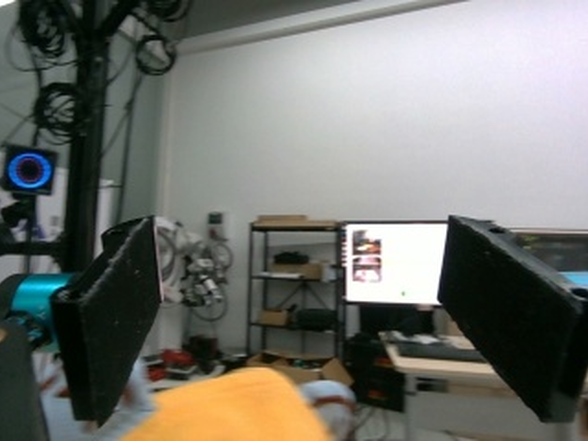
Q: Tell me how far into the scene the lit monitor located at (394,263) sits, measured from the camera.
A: 5.8 feet from the camera.
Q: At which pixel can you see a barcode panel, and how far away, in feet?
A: I can't answer that: there isn't a barcode panel in the photo.
